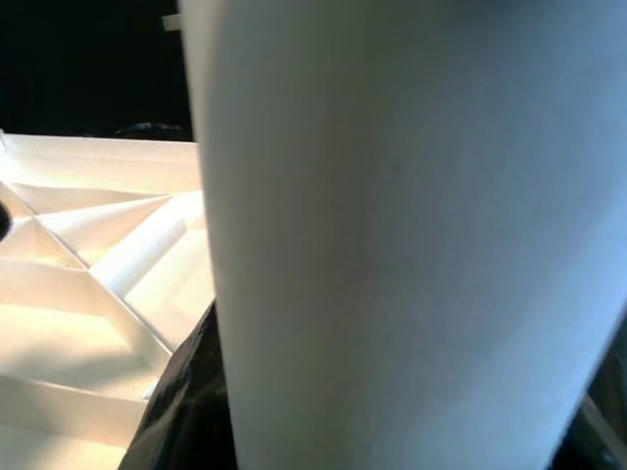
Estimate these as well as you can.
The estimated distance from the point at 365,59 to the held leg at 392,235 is 20 mm.
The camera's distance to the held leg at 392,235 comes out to 48 mm.
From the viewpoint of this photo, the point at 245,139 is 49 mm away.
